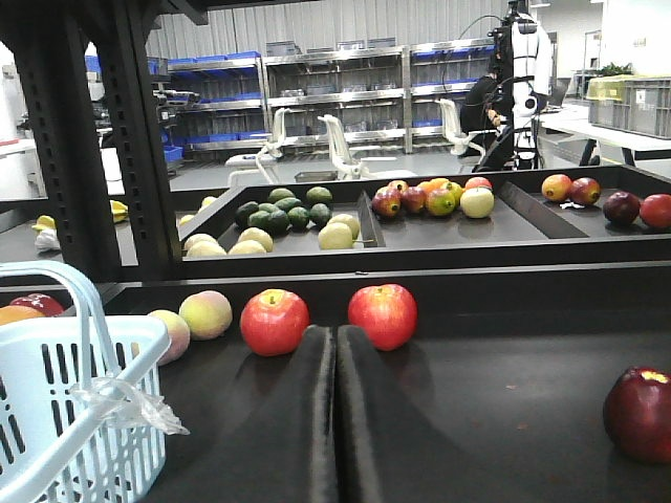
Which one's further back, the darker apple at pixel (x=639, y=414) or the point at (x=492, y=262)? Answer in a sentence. From the camera's viewpoint, the farther of the darker apple at pixel (x=639, y=414) and the point at (x=492, y=262) is the point at (x=492, y=262).
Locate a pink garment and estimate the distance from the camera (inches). This image doesn't seem to have a pink garment in it.
